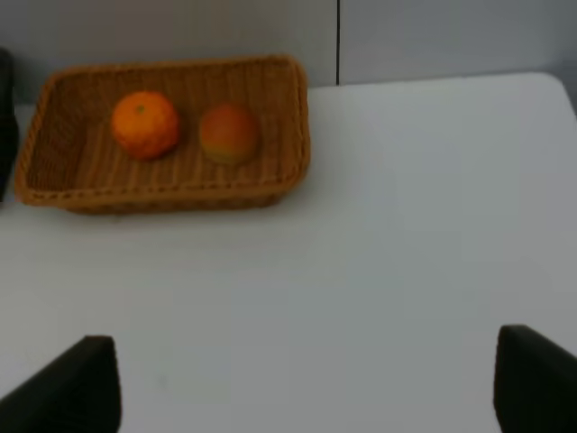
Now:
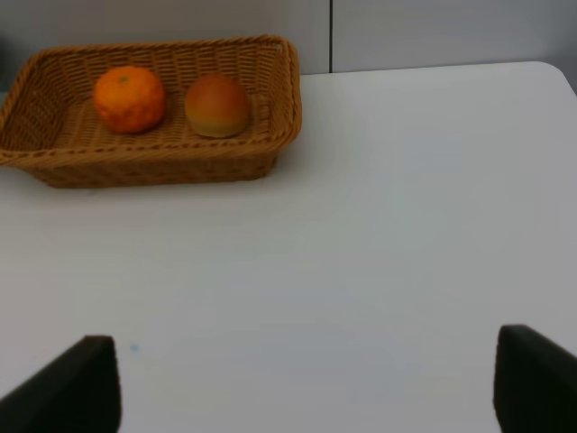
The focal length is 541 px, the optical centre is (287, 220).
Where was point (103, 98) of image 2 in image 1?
[121, 128]
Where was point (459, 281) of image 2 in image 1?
[454, 315]
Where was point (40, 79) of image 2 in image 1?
[59, 105]
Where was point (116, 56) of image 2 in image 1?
[131, 79]
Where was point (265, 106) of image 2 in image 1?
[275, 127]
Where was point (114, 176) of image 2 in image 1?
[135, 206]
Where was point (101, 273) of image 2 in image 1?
[129, 304]
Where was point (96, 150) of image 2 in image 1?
[120, 191]
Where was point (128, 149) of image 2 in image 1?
[149, 190]
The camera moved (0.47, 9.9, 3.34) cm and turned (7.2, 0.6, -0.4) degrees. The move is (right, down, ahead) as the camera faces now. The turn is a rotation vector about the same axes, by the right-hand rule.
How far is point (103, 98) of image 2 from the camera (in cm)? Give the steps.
Match in image 1: (121, 128)
Lens distortion: small
Without the rotation = (121, 128) rotated by (-7.2, -0.6, 0.4) degrees = (117, 195)
Disparity in y = 195 − 98 = 97 px
Pixels from centre = 195 − 220 = -25 px
Depth = (focal length × move down − pixels from centre × move ahead) ÷ disparity = (541 × 9.9 − (-25) × 3.34) ÷ 97 = (5355.9 − (-83.5)) ÷ 97 = 5439.4 ÷ 97 = 56.1 cm
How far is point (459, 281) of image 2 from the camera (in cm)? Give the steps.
Match in image 1: (454, 315)
Lens distortion: small
Without the rotation = (454, 315) rotated by (-7.2, -0.6, 0.4) degrees = (452, 388)
Disparity in y = 388 − 281 = 107 px
Pixels from centre = 388 − 220 = 168 px
Depth = (focal length × move down − pixels from centre × move ahead) ÷ disparity = (541 × 9.9 − 168 × 3.34) ÷ 107 = (5355.9 − 561.12) ÷ 107 = 4794.78 ÷ 107 = 44.8 cm
